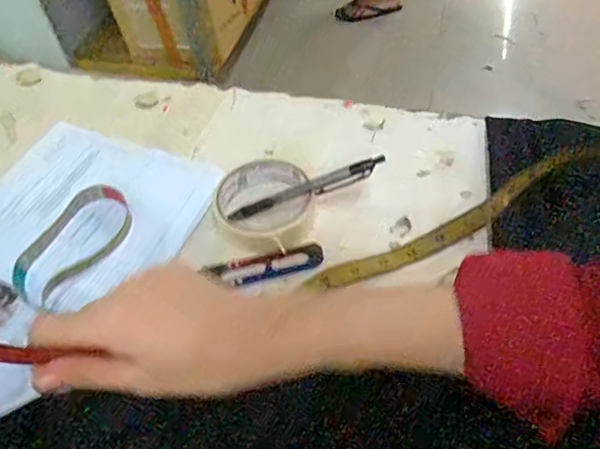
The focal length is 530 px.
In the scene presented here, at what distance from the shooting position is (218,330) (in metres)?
0.28

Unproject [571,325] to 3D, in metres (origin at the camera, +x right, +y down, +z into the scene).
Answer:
(0.156, 0.058, 0.303)

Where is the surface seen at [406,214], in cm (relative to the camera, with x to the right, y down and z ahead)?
(9.0, -0.9, 44.6)

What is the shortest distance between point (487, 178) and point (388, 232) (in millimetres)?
102

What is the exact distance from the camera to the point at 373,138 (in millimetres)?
512

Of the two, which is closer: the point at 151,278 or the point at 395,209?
the point at 151,278

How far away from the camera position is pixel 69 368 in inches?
10.64

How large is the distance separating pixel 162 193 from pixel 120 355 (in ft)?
0.74

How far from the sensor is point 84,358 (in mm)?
270

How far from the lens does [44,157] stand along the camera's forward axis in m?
0.53

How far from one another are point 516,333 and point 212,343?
0.18m

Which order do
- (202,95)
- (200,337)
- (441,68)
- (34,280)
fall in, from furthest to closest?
(441,68) > (202,95) > (34,280) > (200,337)

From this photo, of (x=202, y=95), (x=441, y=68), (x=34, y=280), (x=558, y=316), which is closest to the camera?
(x=558, y=316)

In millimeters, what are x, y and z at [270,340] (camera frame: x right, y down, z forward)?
(-16, 63, 285)

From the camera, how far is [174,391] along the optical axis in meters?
0.27

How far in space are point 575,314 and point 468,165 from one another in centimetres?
19.8

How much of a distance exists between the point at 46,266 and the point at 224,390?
0.23 metres

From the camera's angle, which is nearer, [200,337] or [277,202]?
[200,337]

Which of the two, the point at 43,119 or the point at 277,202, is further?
the point at 43,119

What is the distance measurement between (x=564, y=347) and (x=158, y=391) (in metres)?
0.23

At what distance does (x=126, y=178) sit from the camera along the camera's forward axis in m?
0.49

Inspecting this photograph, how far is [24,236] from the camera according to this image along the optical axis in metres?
0.47

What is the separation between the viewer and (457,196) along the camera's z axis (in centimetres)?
45.3
